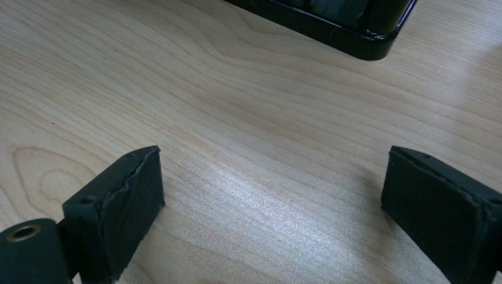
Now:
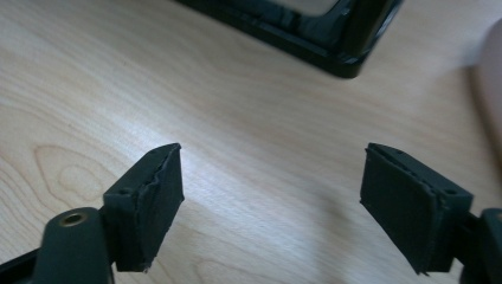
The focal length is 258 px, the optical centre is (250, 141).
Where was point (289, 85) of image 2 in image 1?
[305, 70]
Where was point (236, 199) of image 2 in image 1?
[247, 207]
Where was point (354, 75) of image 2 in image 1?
[381, 55]
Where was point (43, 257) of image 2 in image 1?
on the gripper
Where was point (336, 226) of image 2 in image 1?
[369, 239]
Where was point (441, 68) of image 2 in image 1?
[486, 43]
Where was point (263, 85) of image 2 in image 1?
[275, 71]
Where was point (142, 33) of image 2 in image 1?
[135, 15]
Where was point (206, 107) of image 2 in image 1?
[209, 97]
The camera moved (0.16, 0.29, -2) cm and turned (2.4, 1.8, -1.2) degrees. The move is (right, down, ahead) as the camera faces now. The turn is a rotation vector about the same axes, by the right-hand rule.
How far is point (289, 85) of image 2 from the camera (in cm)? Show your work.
Match in image 1: (305, 70)
Lens distortion: small
With the camera's turn undone = (305, 70) rotated by (-2.4, -1.8, 1.2) degrees = (297, 83)
Parallax in x = 297 - 289 = 8 px, too small to triangulate
Depth by eye: about 15.2 cm
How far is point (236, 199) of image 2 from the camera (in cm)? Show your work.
Match in image 1: (247, 207)
Lens distortion: small
With the camera's turn undone = (247, 207) rotated by (-2.4, -1.8, 1.2) degrees = (237, 219)
Parallax in y = 219 - 199 = 20 px
Pixels from centre = 219 - 141 = 78 px
Depth = (focal length * move down - pixels from centre * move ahead) / parallax = (258 * 0.29 - 78 * (-2)) / 20 = (74.82 - (-156)) / 20 = 230.82 / 20 = 11.5 cm
